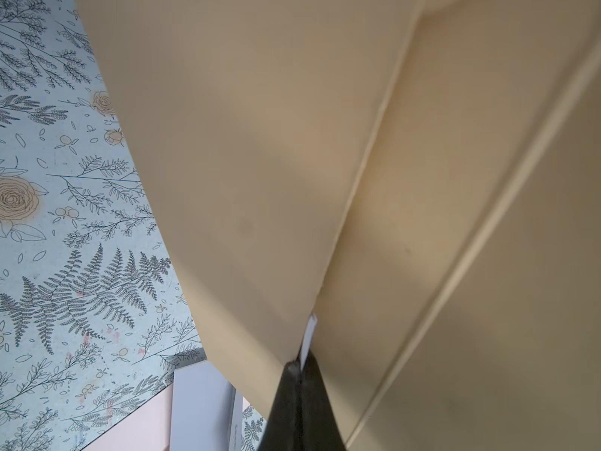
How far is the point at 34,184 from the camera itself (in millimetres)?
258

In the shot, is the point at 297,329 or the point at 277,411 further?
the point at 297,329

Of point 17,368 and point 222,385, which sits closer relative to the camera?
point 17,368

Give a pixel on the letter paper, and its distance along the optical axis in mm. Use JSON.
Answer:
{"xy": [310, 336], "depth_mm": 90}

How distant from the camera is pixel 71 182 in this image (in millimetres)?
280

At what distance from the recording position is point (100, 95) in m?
0.306

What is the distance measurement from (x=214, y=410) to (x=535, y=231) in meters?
0.437

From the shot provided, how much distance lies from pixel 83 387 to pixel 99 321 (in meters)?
0.064

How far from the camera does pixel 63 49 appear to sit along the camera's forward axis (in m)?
0.285

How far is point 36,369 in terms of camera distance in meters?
0.246

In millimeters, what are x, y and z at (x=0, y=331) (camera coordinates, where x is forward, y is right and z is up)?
(232, -280, -93)

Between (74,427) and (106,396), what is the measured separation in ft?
0.106

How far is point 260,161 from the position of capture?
60mm

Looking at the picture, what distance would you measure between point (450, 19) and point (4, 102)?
1.277ft

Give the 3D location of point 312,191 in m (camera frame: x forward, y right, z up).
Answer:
(0.058, 0.003, 0.007)

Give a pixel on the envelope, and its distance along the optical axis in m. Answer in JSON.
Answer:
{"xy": [284, 156], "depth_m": 0.055}

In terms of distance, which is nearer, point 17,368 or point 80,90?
point 17,368

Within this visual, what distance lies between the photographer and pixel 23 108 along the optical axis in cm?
25.7

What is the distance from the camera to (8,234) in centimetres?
24.1
